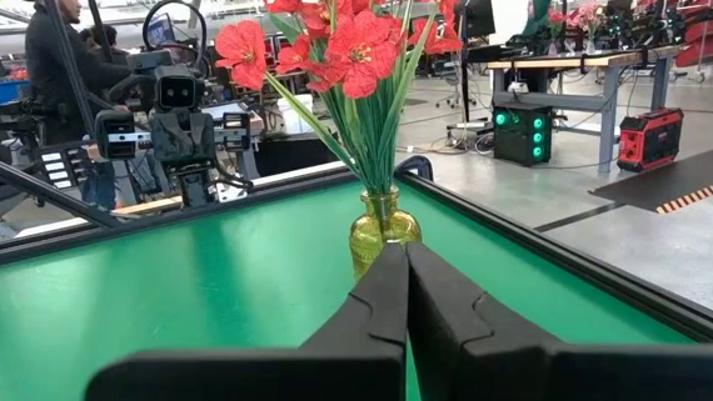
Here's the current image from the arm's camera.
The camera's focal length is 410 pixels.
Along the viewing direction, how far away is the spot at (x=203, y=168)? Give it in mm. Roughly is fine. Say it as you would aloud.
Seven hundred four millimetres
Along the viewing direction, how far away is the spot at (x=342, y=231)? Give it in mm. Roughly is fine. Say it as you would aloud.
Five hundred eighty-five millimetres
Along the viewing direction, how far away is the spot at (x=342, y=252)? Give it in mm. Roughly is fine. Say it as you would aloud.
Five hundred twenty-three millimetres
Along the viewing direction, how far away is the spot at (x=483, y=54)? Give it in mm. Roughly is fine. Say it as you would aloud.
Three thousand five hundred ninety-six millimetres
